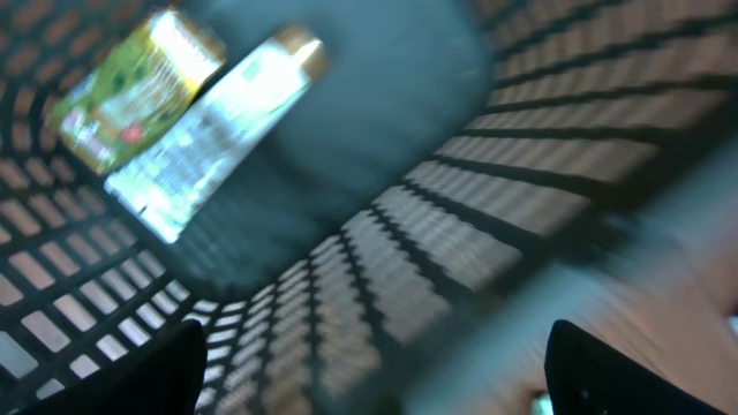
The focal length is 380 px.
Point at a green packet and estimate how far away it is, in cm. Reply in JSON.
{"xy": [132, 98], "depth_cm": 28.9}
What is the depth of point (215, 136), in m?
0.307
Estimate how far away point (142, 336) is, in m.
0.262
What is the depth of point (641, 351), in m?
0.452
